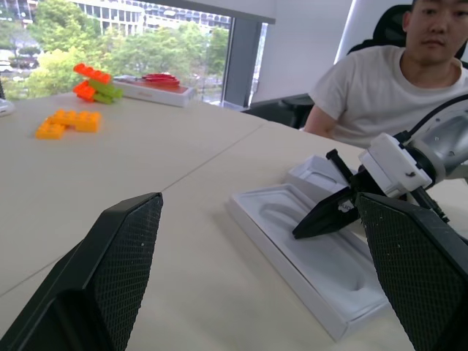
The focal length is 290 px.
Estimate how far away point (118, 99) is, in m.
0.60
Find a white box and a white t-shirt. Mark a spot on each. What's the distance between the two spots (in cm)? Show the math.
White box: at (329, 270), depth ≈ 26.5 cm
White t-shirt: at (366, 93), depth ≈ 86.8 cm
Difference across the image ≈ 46.3 cm
Depth difference = 86.8 − 26.5 = 60.3 cm
Straight-line distance = √(difference across the image² + depth difference²) = √(46.3² + 60.3²) = 76.0 cm
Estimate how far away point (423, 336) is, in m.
0.07
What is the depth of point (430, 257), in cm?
6.6
